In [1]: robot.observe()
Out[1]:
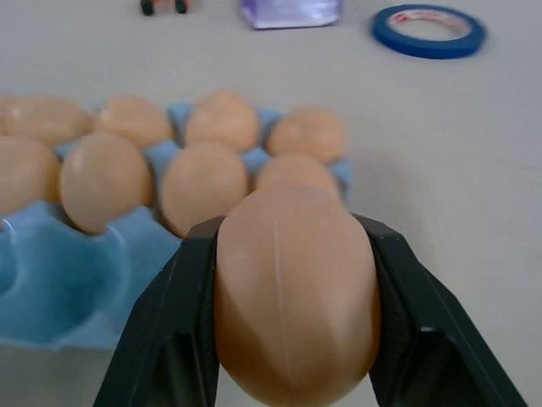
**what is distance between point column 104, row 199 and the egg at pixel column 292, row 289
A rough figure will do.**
About 9 cm.

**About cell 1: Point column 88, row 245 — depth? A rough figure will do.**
About 12 cm.

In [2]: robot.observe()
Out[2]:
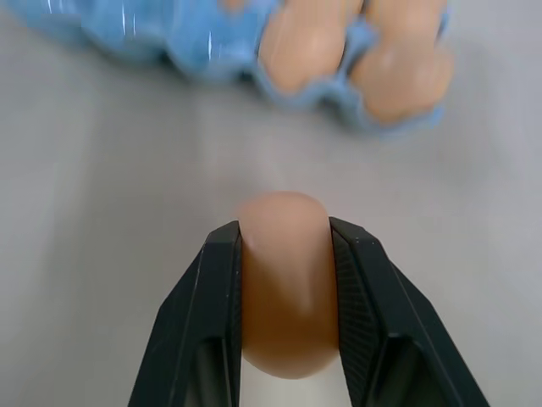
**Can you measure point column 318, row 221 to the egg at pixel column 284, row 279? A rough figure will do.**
About 2 cm.

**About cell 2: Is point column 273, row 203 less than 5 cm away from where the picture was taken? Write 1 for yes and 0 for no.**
0

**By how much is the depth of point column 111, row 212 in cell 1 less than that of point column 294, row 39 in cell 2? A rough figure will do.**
2 cm.

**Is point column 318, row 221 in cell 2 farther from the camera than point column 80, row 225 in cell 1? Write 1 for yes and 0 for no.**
0

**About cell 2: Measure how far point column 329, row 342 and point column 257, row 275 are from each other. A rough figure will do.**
About 2 cm.

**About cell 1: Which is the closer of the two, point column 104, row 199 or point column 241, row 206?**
Point column 241, row 206.

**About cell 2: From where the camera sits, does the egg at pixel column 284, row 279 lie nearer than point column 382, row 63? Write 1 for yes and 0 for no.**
1

